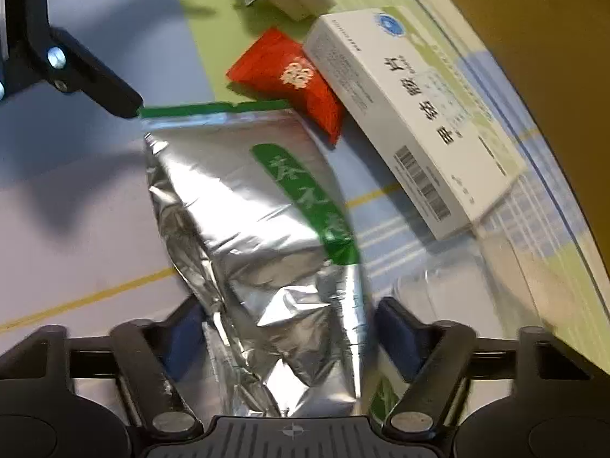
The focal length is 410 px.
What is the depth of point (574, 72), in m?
0.190
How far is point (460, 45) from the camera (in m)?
0.252
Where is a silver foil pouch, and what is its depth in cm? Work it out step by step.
Position in the image: (246, 200)
Endpoints: (185, 281), (350, 231)
Size in pixels = √((350 - 185)² + (281 - 231)²) = 172 px
True size ≈ 5.7 cm
Distance = focal length · true size / size in pixels = 410 · 5.7 / 172 = 13.6 cm
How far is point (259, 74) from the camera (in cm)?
20.3
